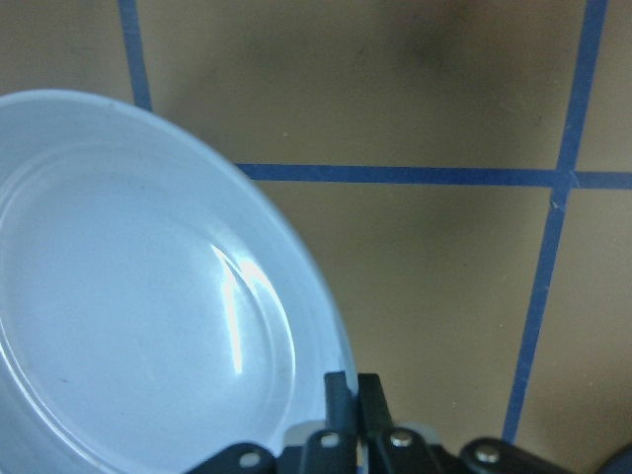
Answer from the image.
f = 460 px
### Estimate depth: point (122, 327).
Around 19.4 cm.

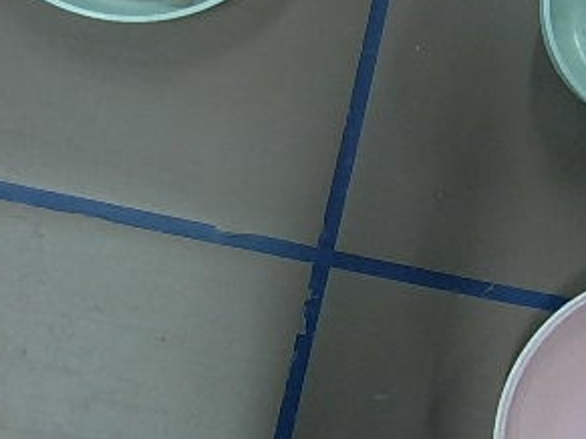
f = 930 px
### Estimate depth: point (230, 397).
Around 54.5 cm.

